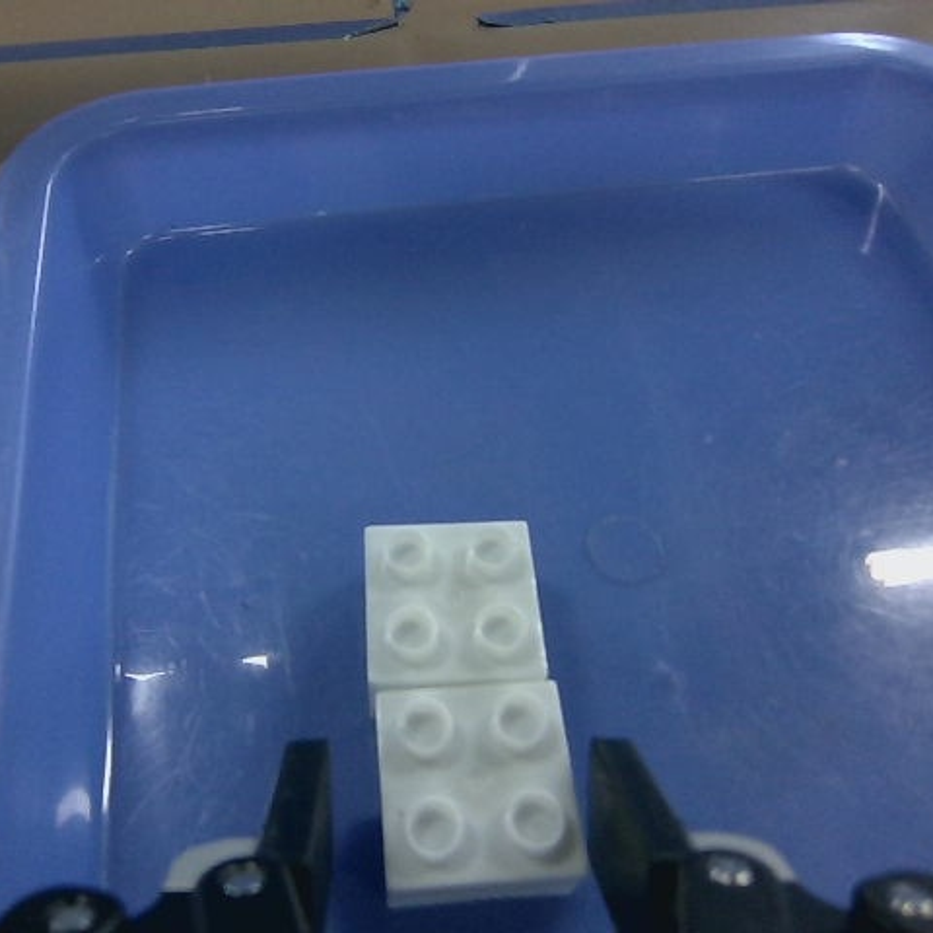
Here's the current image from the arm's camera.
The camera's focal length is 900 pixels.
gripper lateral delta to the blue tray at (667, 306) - 59 mm to the right
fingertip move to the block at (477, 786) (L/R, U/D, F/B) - 2 mm to the right, then 8 mm up, then 11 mm back
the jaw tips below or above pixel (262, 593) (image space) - below
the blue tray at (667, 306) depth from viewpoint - 235 mm
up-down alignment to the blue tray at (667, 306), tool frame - 93 mm up
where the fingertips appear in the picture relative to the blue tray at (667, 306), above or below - below
